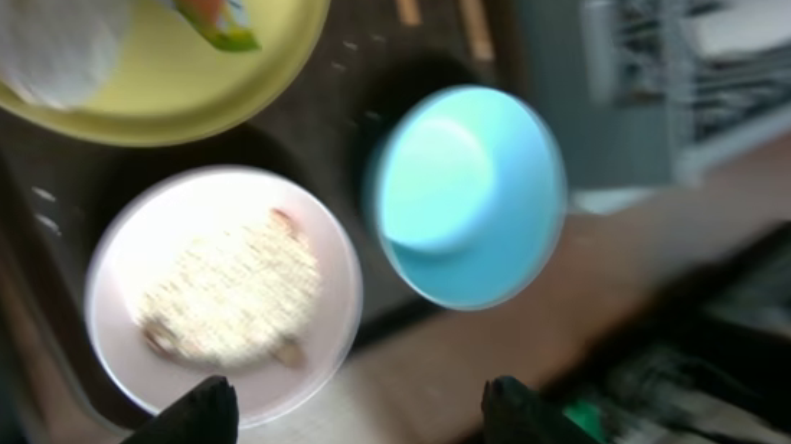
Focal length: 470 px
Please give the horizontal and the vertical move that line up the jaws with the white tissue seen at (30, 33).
Left: 14.2 centimeters and up: 6.2 centimeters.

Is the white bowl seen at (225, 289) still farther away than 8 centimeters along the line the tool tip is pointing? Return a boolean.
True

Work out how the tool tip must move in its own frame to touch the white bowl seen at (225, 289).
Left: 6.9 centimeters, down: 6.0 centimeters and forward: 13.6 centimeters.

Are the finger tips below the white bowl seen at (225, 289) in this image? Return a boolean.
True.

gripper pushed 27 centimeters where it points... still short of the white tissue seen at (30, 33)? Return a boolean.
False

